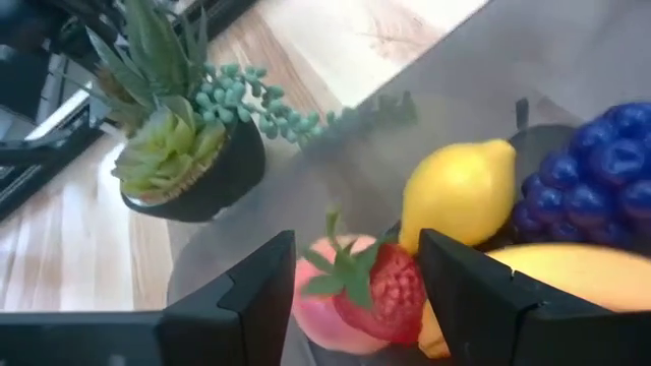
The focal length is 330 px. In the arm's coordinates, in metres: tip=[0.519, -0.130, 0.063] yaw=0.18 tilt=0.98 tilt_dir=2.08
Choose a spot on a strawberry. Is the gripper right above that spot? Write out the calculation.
Strawberry: pixel (371, 281)
Going straight down, the gripper lands at: (383, 263)
Error right in the picture ≈ -0.005 m
Error up in the picture ≈ -0.006 m
Picture right, in the arm's axes = (cos(yaw), sin(yaw)) = (cos(0.18), sin(0.18)) = (0.984, 0.179)
Picture up, in the arm's axes = (-sin(yaw), cos(yaw)) = (-0.179, 0.984)
Move = error right · picture right + error up · picture up = -0.005 · (0.984, 0.179) + (-0.006) · (-0.179, 0.984) = (-0.004, -0.007) m
Target = tip + move = (0.519, -0.130) + (-0.004, -0.007) = (0.515, -0.137) m
Distance to move = √((-0.004)² + (-0.007)²) = 0.008 m
Lined up (within 0.02 m)? 0.008 < 0.02, so yes
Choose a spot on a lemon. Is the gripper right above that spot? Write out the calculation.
Lemon: pixel (460, 189)
Going straight down, the gripper lands at: (383, 263)
Error right in the picture ≈ 0.033 m
Error up in the picture ≈ 0.026 m
Picture right, in the arm's axes = (cos(yaw), sin(yaw)) = (cos(0.18), sin(0.18)) = (0.984, 0.179)
Picture up, in the arm's axes = (-sin(yaw), cos(yaw)) = (-0.179, 0.984)
Move = error right · picture right + error up · picture up = 0.033 · (0.984, 0.179) + 0.026 · (-0.179, 0.984) = (0.028, 0.031) m
Target = tip + move = (0.519, -0.130) + (0.028, 0.031) = (0.547, -0.099) m
Distance to move = √(0.028² + 0.031²) = 0.042 m
Lined up (within 0.02 m)? 0.042 ≥ 0.02, so no
